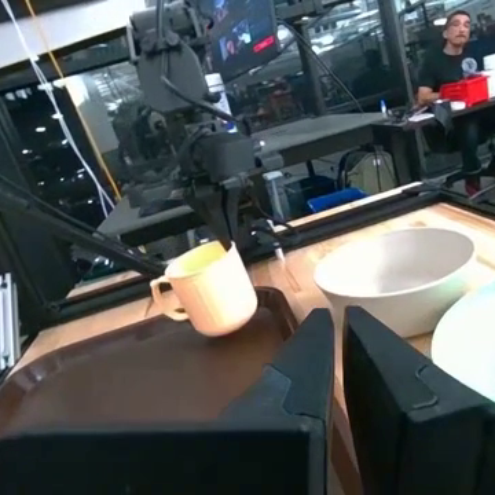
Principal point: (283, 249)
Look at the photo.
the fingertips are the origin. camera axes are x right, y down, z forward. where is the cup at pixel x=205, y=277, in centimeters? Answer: (-10.7, 1.3, 38.3)
